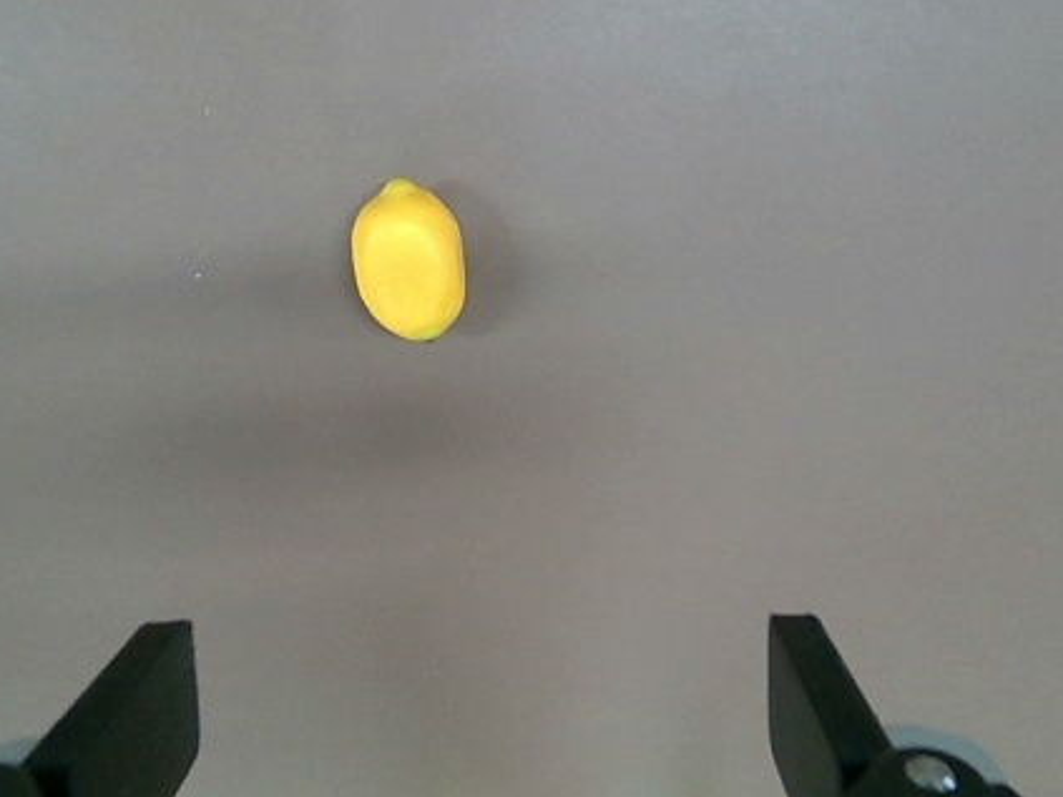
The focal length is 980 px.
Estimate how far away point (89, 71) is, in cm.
56.5
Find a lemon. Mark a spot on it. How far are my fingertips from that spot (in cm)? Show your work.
Where the fingertips would meet: pixel (482, 634), depth ~ 16.4 cm
Lemon: pixel (403, 237), depth ~ 52.1 cm
Ahead = object depth - fingertip depth = 52.1 - 16.4 = 35.7 cm
Right of the fingertips ~ -6.6 cm
Down from the fingertips ~ -8.3 cm
Total distance = sqrt(ahead**2 + right**2 + down**2) = sqrt(35.7**2 + (-6.6)**2 + (-8.3)**2) = 37.2 cm
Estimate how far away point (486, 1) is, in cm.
55.2
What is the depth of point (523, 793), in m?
0.641
